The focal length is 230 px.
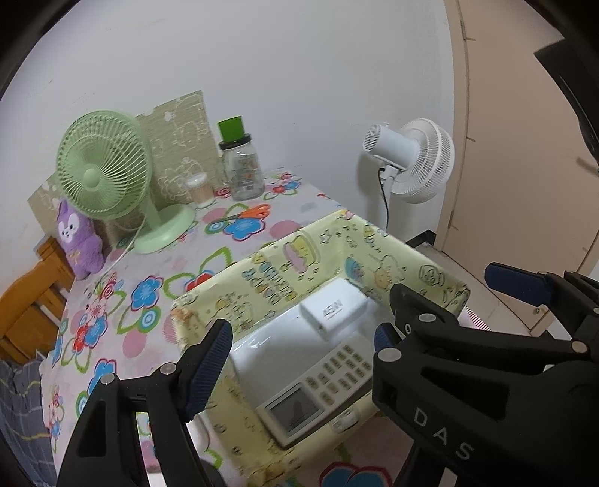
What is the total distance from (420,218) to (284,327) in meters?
1.197

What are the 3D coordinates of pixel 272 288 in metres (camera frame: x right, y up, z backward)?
(-0.028, -0.025, -0.223)

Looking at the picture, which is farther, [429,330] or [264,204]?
[264,204]

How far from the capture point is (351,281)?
269 mm

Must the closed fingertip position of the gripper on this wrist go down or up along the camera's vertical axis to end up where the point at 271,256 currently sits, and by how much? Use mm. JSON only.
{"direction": "up", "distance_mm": 40}

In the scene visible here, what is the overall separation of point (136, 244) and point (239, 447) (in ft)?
1.632

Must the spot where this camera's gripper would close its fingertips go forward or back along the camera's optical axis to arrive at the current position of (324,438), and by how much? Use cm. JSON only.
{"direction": "back", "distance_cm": 3.9}

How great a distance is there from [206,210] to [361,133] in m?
0.559

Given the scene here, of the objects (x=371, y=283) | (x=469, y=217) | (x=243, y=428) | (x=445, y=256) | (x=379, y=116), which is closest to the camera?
(x=243, y=428)

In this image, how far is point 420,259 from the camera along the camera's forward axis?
171 millimetres

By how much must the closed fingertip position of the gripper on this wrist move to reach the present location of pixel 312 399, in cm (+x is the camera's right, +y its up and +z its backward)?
(0.9, -7.9, -3.7)

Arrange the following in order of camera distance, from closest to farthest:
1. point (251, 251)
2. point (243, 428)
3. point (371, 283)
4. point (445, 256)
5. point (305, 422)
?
point (243, 428), point (305, 422), point (371, 283), point (251, 251), point (445, 256)

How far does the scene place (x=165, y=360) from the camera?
9.28 inches

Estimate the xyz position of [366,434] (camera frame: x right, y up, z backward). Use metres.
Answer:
(0.058, -0.154, -0.158)

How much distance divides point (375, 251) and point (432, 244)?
133.6 cm

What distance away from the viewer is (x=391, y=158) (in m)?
0.582

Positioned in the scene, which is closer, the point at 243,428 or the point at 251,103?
the point at 243,428

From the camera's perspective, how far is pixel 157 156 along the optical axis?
17.65 inches

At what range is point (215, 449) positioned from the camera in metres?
0.157

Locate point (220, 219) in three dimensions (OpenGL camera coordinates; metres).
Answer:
(-0.170, 0.089, -0.454)

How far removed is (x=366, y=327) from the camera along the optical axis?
0.758ft

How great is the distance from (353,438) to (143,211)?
54.0 cm

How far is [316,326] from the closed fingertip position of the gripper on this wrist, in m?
0.104

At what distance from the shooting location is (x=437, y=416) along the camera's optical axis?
0.042m

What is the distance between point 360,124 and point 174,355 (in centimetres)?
78.9

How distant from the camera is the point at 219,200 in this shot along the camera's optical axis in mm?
527

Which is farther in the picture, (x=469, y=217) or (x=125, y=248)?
(x=469, y=217)
